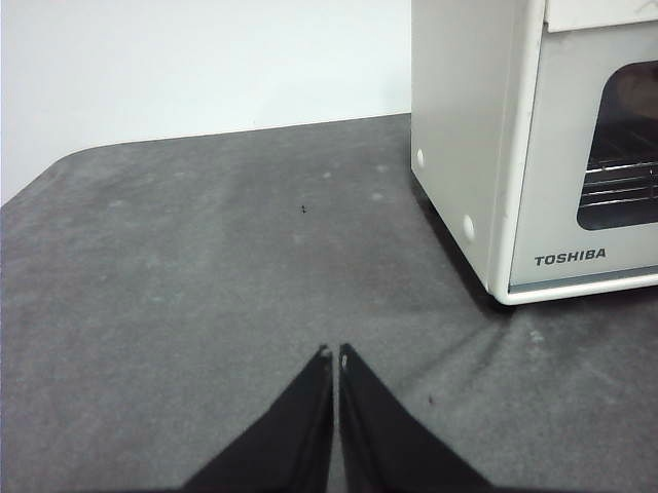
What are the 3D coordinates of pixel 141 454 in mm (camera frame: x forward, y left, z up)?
(242, 101, -107)

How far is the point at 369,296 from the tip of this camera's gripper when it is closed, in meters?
0.206

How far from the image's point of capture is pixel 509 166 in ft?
0.759

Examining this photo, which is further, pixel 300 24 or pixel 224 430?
pixel 300 24

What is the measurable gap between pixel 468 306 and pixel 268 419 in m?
0.257

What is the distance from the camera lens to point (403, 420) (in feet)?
0.269

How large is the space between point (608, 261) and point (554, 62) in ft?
0.416

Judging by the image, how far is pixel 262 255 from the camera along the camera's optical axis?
39.9 cm

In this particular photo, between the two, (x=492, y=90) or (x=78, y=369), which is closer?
(x=492, y=90)

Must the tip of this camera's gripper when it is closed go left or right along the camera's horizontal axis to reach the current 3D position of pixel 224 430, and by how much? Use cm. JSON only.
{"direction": "left", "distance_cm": 6.0}

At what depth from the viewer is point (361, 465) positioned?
7.7cm

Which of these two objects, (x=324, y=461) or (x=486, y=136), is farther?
(x=486, y=136)

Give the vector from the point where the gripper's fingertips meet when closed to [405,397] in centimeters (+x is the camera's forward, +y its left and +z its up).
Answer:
(12.5, -3.8, -5.6)

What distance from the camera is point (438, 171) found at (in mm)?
356

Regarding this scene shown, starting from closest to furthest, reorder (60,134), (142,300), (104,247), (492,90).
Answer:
(492,90) < (142,300) < (104,247) < (60,134)

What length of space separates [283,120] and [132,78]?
21.4 cm

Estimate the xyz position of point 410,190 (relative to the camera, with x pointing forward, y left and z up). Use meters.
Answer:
(0.481, -0.076, 0.058)

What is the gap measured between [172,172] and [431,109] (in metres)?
0.360

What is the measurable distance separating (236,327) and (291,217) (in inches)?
6.31

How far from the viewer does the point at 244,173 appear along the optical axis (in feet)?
1.836

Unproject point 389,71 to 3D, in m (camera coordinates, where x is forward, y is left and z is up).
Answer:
(0.670, -0.075, 0.252)

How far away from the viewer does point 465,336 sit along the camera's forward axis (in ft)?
0.966

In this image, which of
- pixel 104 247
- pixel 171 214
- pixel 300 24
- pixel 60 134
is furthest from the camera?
pixel 60 134

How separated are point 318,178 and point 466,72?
0.912 feet

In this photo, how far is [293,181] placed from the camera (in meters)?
0.529

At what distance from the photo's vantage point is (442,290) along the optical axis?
0.336m

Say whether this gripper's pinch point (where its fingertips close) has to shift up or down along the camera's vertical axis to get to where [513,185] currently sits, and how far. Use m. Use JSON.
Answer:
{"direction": "up", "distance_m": 0.058}
